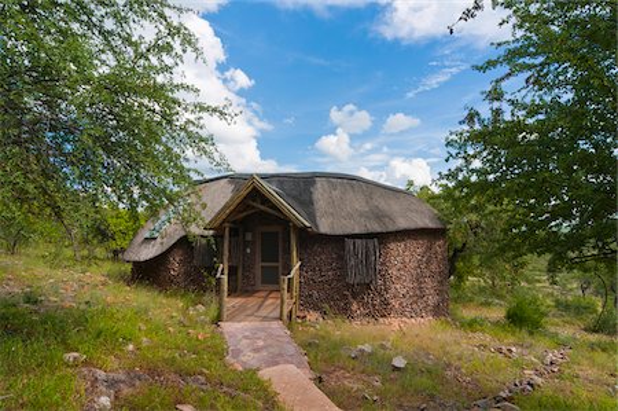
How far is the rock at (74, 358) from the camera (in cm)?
545.3
